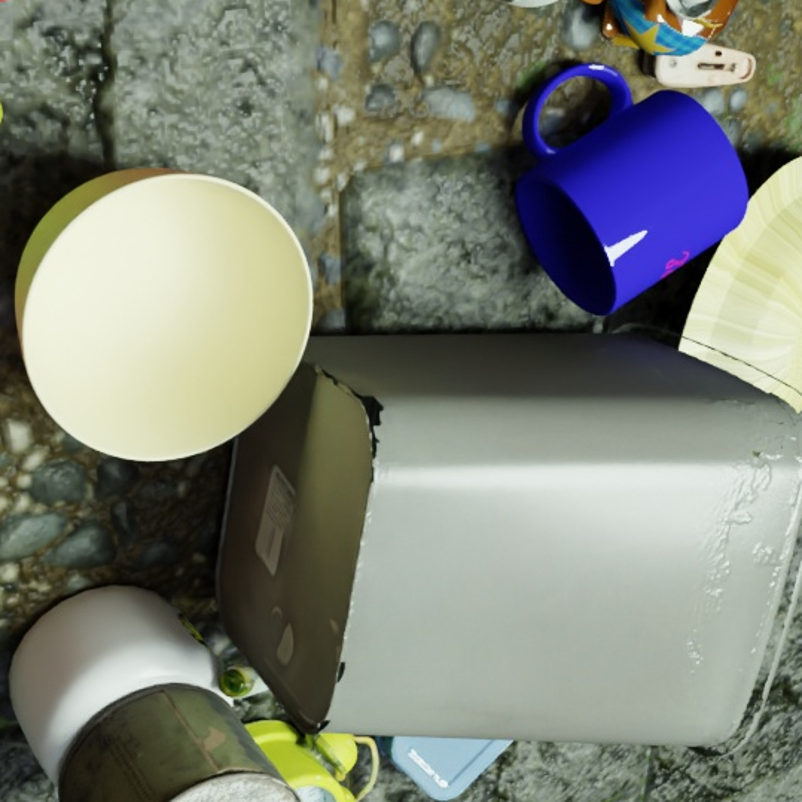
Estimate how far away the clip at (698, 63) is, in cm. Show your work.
Edges: (653, 69), (756, 62)
Real span ~ 5.2 cm
Span in pixels = sqrt((756 - 653)**2 + (69 - 62)**2) = 103 px
Focal length ~ 1370 px
Distance = focal length * real span / span in pixels = 1370 * 5.2 / 103 = 69.2 cm
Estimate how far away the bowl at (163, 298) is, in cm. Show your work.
Edges: (14, 311), (314, 311)
Real span ~ 12.2 cm
Span in pixels = 314 - 14 = 300 px
Distance = focal length * real span / span in pixels = 1370 * 12.2 / 300 = 55.7 cm
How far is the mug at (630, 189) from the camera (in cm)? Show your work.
Edges: (554, 74), (681, 267)
Real span ~ 11.3 cm
Span in pixels = sqrt((681 - 554)**2 + (267 - 74)**2) = 231 px
Distance = focal length * real span / span in pixels = 1370 * 11.3 / 231 = 67.0 cm
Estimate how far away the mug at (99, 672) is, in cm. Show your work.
Edges: (22, 731), (206, 646)
Real span ~ 9.8 cm
Span in pixels = sqrt((206 - 22)**2 + (731 - 646)**2) = 203 px
Distance = focal length * real span / span in pixels = 1370 * 9.8 / 203 = 66.1 cm
